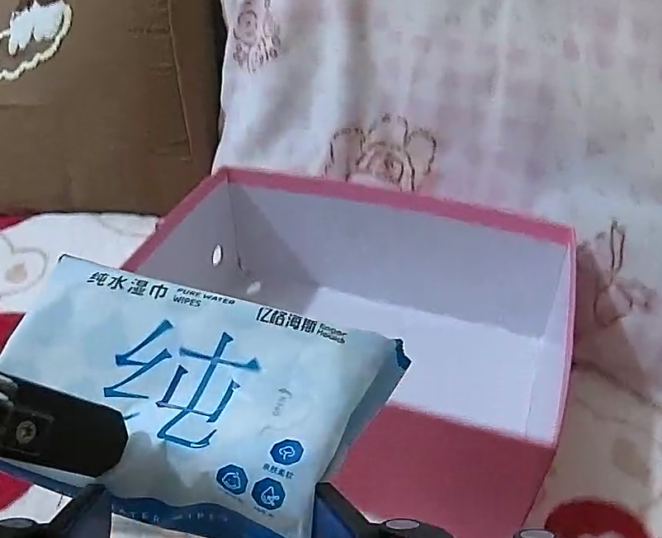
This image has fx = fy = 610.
<question>does the spot at <251, 466> sit closer to the lens than the spot at <23, 260> does
Answer yes or no.</question>
<answer>yes</answer>
<question>What distance separates the spot at <560, 296> from the camera? In centimetres, please.</question>
<answer>That's 46 cm.</answer>
<question>Would you say the spot at <346, 171> lies more than 100 cm from where the camera is? Answer yes or no.</question>
<answer>no</answer>
<question>Report the depth value at the spot at <129, 228>. In centimetres, please.</question>
<answer>About 62 cm.</answer>
<question>Tell me how far into the scene the spot at <178, 260> sits, measured from the camera. In centimetres, please.</question>
<answer>Estimated at 45 cm.</answer>
<question>Along the viewing direction, how far away is the spot at <642, 3>? In centimetres, please.</question>
<answer>About 41 cm from the camera.</answer>
<question>Distance from the spot at <178, 260> to the spot at <251, 466>? In centimetres, please.</question>
<answer>~34 cm</answer>
